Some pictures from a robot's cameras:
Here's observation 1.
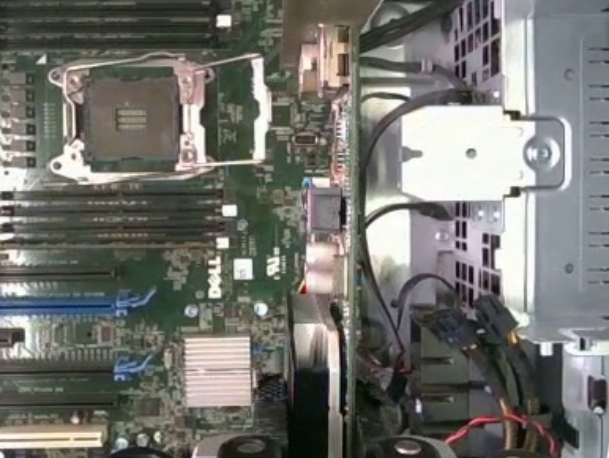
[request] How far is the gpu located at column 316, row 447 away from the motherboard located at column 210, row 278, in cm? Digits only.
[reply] 27.1
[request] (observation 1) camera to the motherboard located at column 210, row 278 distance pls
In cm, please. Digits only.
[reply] 39.3
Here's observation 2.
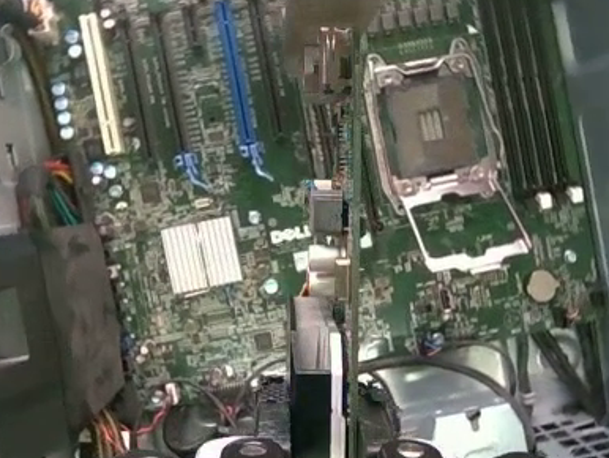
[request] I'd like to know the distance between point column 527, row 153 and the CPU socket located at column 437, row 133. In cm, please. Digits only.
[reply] 5.9
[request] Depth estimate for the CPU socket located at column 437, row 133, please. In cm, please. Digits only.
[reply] 39.5
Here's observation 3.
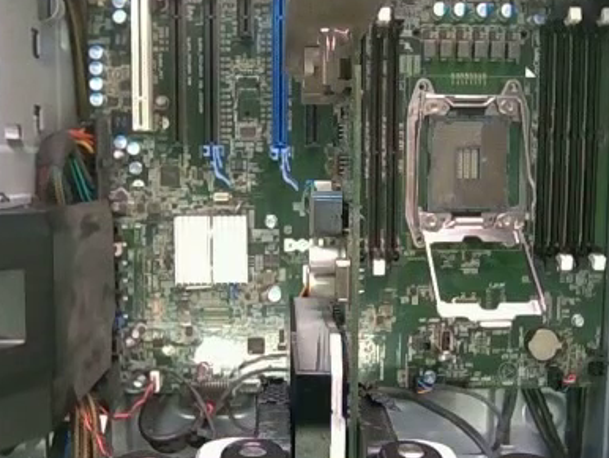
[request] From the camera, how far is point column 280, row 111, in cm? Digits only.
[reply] 37.0
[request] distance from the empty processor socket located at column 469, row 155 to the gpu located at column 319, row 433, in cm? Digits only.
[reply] 28.7
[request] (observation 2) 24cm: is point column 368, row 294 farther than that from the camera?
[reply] yes
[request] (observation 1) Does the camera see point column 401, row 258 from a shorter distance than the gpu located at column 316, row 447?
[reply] no
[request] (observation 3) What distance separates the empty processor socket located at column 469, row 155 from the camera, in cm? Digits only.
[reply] 38.3
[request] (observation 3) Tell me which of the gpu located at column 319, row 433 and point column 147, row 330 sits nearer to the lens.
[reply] gpu located at column 319, row 433
